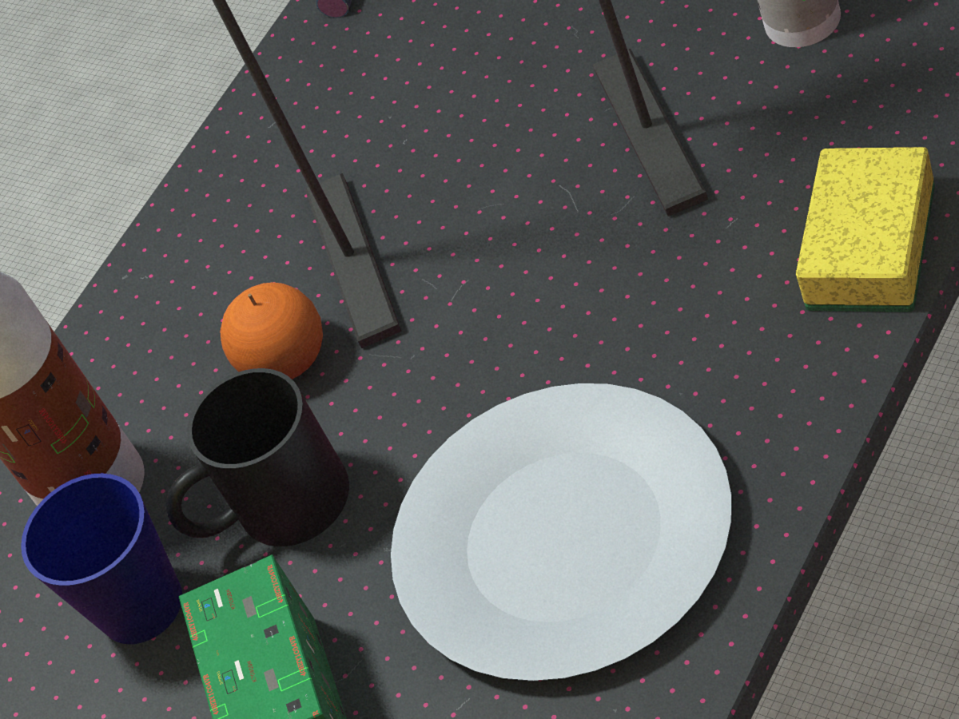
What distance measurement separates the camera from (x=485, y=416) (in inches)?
58.63

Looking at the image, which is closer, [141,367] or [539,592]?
[539,592]

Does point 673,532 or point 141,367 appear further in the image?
point 141,367

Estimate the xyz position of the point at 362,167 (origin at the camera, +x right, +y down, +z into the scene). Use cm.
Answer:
(-8.6, -14.1, 168.5)

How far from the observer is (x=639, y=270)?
1.548 m

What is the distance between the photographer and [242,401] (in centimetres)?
148.8

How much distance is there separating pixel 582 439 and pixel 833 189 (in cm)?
23.1

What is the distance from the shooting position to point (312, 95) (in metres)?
1.749

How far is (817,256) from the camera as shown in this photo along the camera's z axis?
4.797ft

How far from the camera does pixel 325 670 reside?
4.588 ft

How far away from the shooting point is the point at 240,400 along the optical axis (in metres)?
1.487

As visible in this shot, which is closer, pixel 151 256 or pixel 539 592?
pixel 539 592

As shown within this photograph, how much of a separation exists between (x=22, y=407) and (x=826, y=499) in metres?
0.504

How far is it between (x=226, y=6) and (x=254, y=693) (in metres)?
0.427

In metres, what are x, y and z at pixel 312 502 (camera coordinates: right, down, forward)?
(-0.107, 0.091, 1.469)

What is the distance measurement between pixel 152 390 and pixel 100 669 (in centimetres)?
22.4

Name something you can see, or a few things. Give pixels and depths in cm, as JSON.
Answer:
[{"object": "sponge", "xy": [866, 229], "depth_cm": 146.4}, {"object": "mug", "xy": [268, 484], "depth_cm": 143.9}]

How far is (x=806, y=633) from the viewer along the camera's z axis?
2387 millimetres
